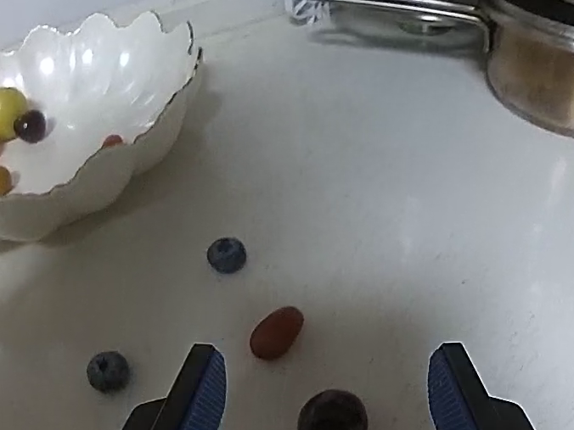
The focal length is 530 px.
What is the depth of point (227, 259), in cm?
29.1
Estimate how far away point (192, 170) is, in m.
0.372
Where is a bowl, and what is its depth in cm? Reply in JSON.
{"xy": [104, 78], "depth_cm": 44.4}
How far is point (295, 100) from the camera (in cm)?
43.7
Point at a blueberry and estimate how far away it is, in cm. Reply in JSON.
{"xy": [109, 373], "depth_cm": 23.2}
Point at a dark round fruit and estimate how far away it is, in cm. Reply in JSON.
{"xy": [330, 423], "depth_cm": 20.6}
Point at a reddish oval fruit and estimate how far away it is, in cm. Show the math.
Pixel: (274, 335)
Opposite edges: (254, 355), (299, 310)
Size in pixels = √((299 - 254)² + (355 - 310)²) = 64 px
Actual size ≈ 3.2 cm
Depth = focal length · actual size / size in pixels = 530 · 3.2 / 64 = 26.5 cm
